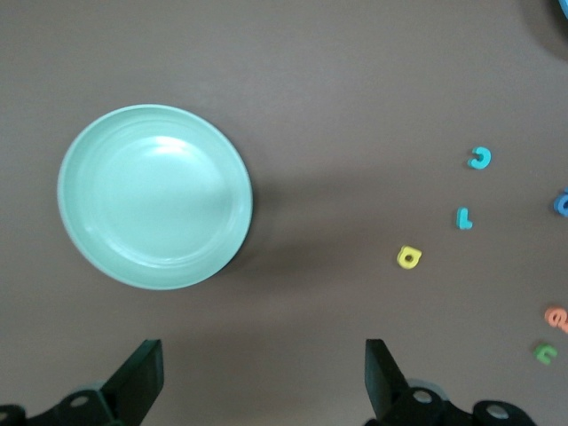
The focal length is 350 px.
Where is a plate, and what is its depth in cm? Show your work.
Location: (154, 190)
Edges: (58, 197), (251, 197)
Span in the image = 251 - 58 = 193 px
True span ~ 19.8 cm
Depth = focal length * true span / span in the image = 350 * 19.8 / 193 = 35.9 cm
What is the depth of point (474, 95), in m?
0.386
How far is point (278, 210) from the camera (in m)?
0.398
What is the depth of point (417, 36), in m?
0.368
